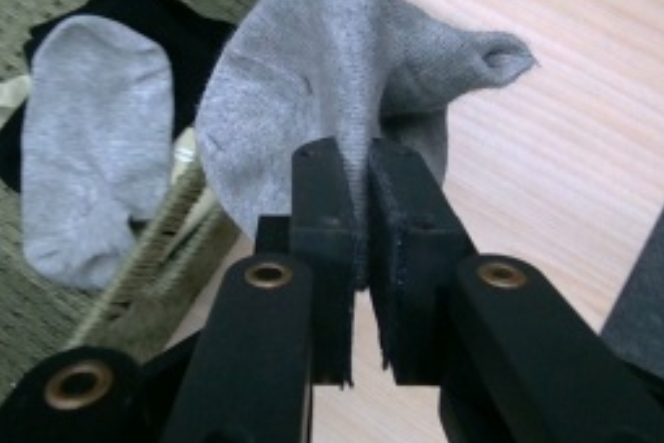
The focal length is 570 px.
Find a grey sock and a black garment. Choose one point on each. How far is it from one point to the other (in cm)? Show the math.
Grey sock: pixel (97, 131), depth ≈ 30.6 cm
Black garment: pixel (131, 1), depth ≈ 32.7 cm
Difference across the image ≈ 7.7 cm
Depth difference = 32.7 − 30.6 = 2.1 cm
Total distance = √(difference across the image² + depth difference²) = √(7.7² + 2.1²) = 8.0 cm
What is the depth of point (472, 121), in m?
0.331
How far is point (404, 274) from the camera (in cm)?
7.7
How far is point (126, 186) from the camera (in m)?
0.304
